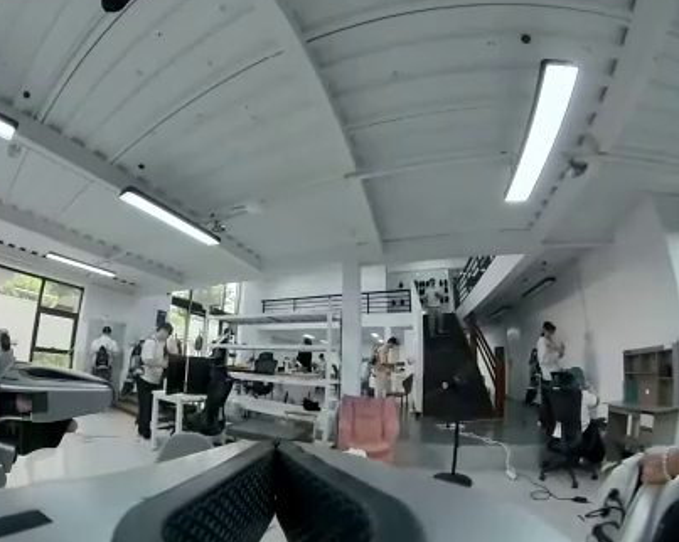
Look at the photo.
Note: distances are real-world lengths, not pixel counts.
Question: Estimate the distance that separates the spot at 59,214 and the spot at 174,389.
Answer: Roughly 290cm

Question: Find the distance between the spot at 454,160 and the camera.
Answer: Roughly 199cm

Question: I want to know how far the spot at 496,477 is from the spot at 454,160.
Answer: Roughly 314cm

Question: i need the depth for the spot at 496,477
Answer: Roughly 217cm

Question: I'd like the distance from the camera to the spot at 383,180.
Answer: Roughly 248cm

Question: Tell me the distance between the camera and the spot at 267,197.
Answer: Roughly 265cm

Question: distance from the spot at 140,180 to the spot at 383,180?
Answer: Roughly 239cm

